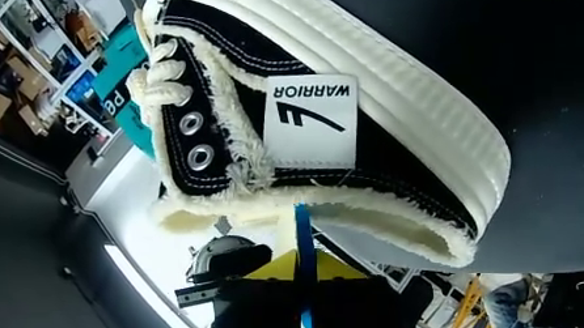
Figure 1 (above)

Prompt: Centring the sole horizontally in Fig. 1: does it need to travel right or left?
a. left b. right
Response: a

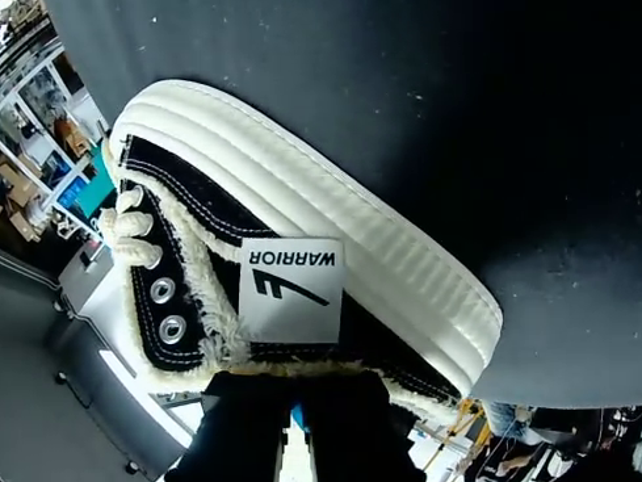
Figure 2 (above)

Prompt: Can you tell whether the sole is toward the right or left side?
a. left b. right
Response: b

